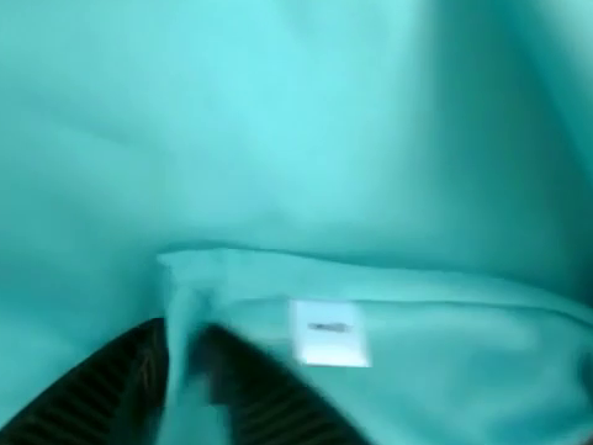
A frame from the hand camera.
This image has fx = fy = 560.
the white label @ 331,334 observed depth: 14 cm
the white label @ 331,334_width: 2 cm
